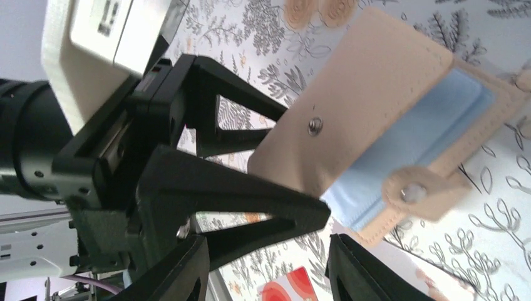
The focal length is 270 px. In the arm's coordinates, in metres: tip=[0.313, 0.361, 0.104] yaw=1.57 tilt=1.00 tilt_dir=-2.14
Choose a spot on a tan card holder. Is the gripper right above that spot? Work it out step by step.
Tan card holder: at (387, 64)
Where the gripper would land: (351, 228)
Error right in the image: about 0.023 m
Error up in the image: about 0.067 m
Image right, in the arm's axes = (cos(yaw), sin(yaw)) = (cos(1.57), sin(1.57)) = (0.001, 1.000)
Image up, in the arm's axes = (-sin(yaw), cos(yaw)) = (-1.000, 0.001)
Move = error right * image right + error up * image up = 0.023 * (0.001, 1.000) + 0.067 * (-1.000, 0.001) = (-0.067, 0.023) m
Goal = tip + move = (0.313, 0.361) + (-0.067, 0.023) = (0.246, 0.384) m
Distance to move = sqrt((-0.067)^2 + 0.023^2) = 0.071 m
Lined up (within 0.02 m)? 0.071 >= 0.02, so no
